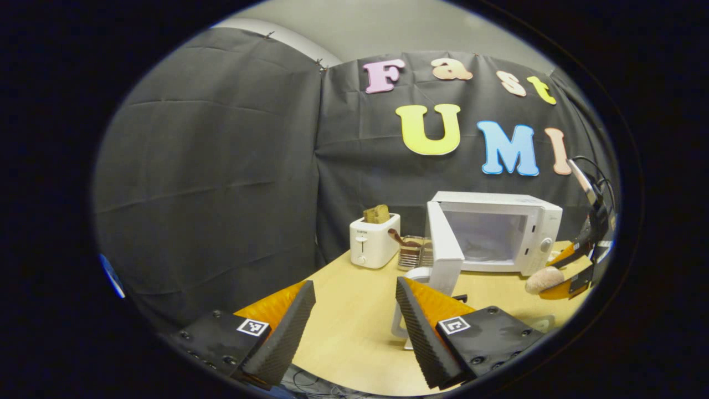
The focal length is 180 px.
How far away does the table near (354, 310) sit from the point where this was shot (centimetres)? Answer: 36.9 cm, roughly.
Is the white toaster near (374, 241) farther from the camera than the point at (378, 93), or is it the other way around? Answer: The point at (378, 93) is the farther one.
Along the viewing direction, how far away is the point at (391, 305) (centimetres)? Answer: Estimated at 38.5 cm.
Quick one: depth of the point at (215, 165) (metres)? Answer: 0.514 m.
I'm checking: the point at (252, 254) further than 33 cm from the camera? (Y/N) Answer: Y
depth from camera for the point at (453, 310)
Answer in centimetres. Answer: Estimated at 7.9 cm.
